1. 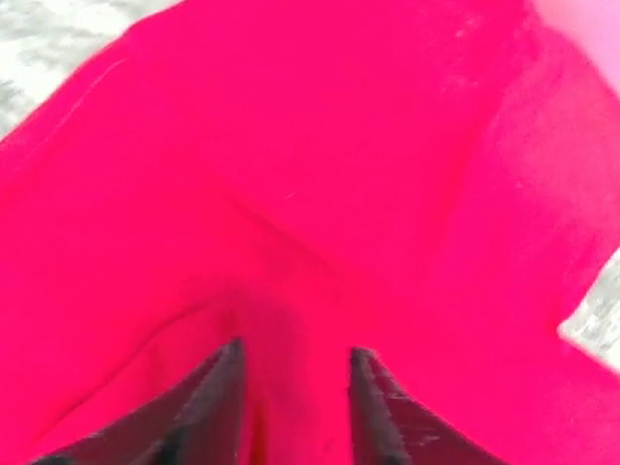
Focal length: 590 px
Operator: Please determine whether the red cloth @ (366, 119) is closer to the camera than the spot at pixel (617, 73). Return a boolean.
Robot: True
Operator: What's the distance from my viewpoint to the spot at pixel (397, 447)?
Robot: ~0.081 metres.
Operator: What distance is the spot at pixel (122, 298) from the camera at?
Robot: ~0.199 metres.
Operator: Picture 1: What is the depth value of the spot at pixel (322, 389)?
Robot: ~0.224 metres.
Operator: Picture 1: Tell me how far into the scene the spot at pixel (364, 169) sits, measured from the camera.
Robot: ~0.228 metres.
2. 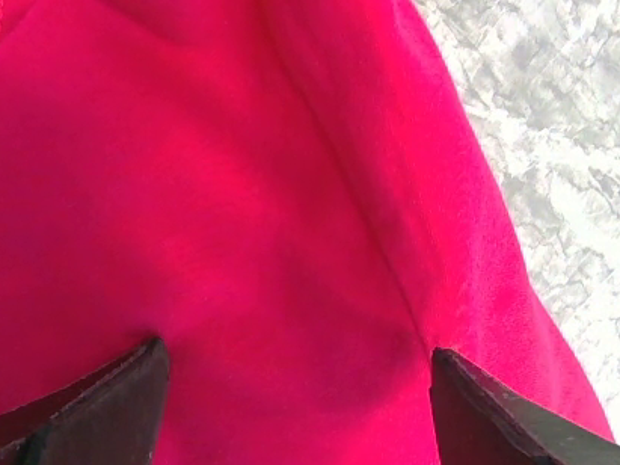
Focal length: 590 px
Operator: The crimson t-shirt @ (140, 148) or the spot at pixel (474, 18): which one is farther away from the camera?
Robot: The spot at pixel (474, 18).
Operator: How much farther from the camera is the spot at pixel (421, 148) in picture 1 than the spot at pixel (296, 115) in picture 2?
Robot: 0.086 metres.
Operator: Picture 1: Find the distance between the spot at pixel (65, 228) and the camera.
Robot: ~0.193 metres.
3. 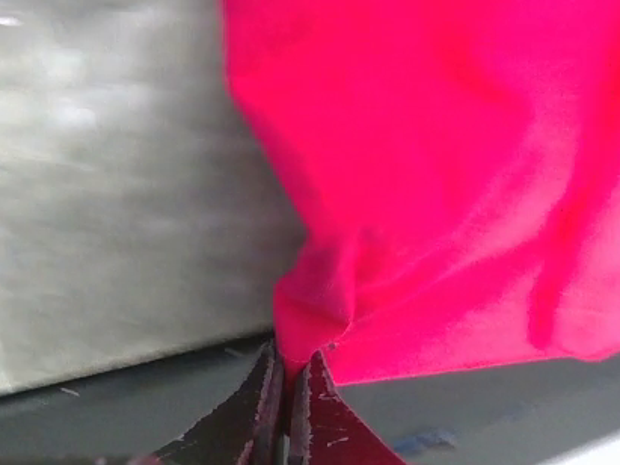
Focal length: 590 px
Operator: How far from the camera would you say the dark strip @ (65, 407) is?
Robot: ~0.142 metres.
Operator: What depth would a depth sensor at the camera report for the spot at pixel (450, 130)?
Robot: ~0.134 metres.
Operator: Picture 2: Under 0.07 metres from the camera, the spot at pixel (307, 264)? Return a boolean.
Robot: False
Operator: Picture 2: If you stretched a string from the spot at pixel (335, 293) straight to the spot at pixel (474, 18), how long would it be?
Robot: ~0.092 metres.
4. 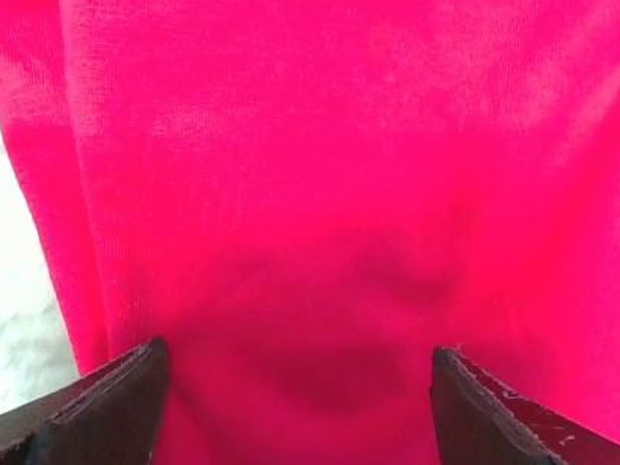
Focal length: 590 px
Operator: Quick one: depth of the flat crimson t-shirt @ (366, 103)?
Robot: ~0.148 metres.
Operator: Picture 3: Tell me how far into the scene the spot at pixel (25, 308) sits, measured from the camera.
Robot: ~0.125 metres.
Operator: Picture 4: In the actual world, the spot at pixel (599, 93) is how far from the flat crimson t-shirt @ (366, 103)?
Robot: ~0.062 metres.
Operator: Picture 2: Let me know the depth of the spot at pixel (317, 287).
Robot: ~0.158 metres.
